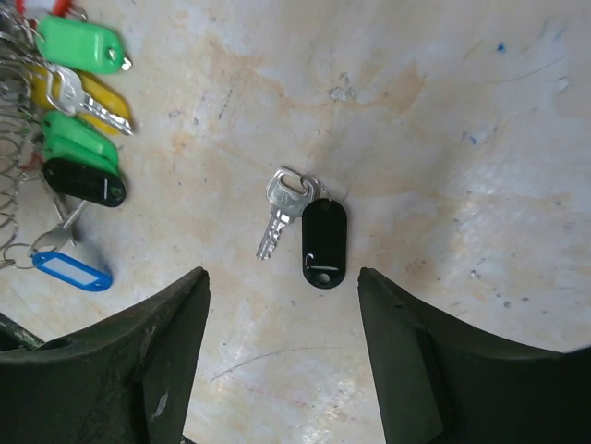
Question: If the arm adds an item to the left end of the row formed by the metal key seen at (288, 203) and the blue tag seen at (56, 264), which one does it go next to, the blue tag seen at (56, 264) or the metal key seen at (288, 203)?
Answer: The blue tag

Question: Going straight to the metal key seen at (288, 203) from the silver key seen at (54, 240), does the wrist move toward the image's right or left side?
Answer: Right

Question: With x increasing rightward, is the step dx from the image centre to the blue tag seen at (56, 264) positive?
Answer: No

